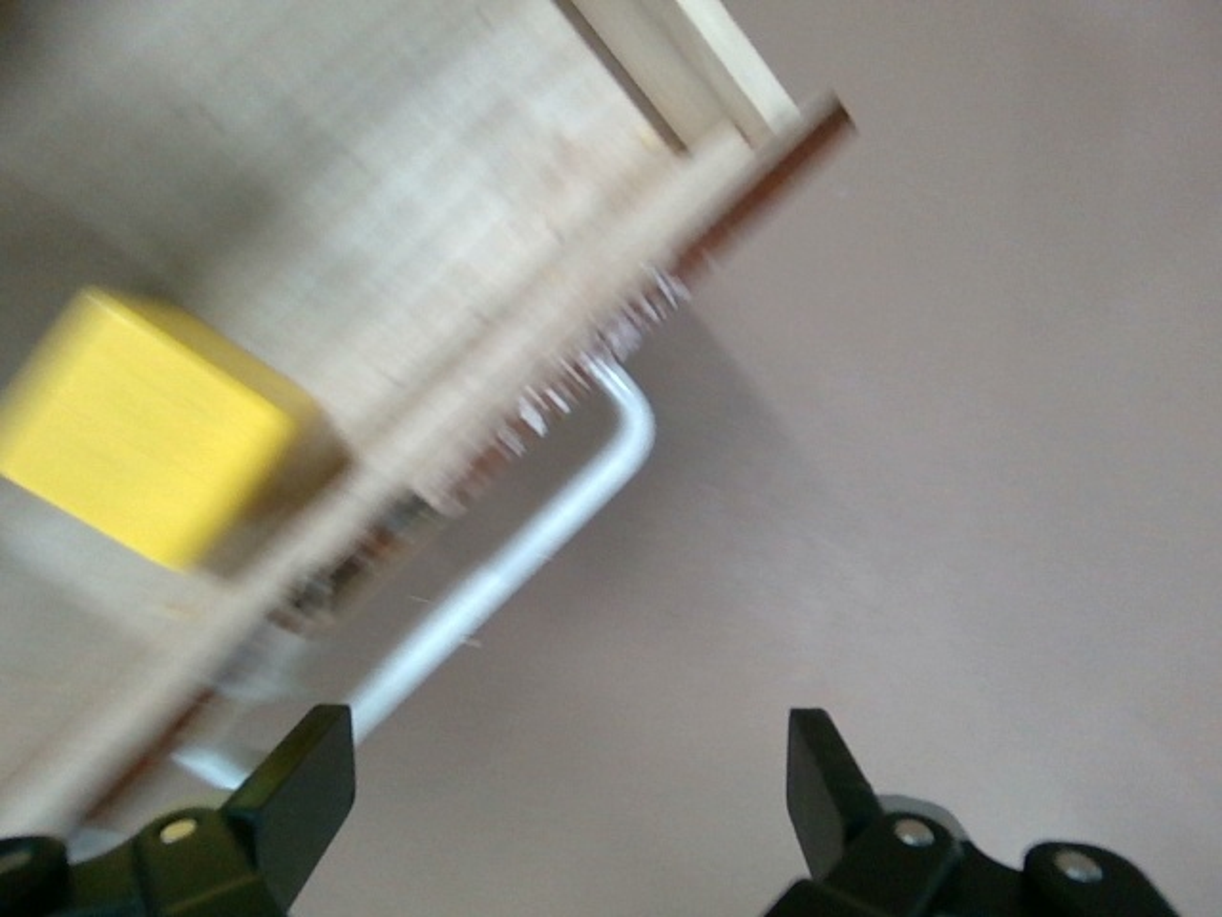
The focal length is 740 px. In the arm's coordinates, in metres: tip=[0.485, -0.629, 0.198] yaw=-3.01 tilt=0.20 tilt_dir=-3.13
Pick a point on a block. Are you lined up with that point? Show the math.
Block: pixel (132, 430)
Going straight down, the gripper lands at: (512, 549)
Offset right in the picture ≈ -0.097 m
Offset up in the picture ≈ 0.071 m
Picture right, in the arm's axes = (cos(yaw), sin(yaw)) = (cos(-3.01), sin(-3.01)) = (-0.991, -0.131)
Picture up, in the arm's axes = (-sin(yaw), cos(yaw)) = (0.131, -0.991)
Move = offset right * picture right + offset up * picture up = -0.097 * (-0.991, -0.131) + 0.071 * (0.131, -0.991) = (0.105, -0.058) m
Target = tip + move = (0.485, -0.629) + (0.105, -0.058) = (0.590, -0.687) m
Distance to move = sqrt(0.105^2 + (-0.058)^2) = 0.120 m
Lined up (within 0.02 m)? 0.120 >= 0.02, so no
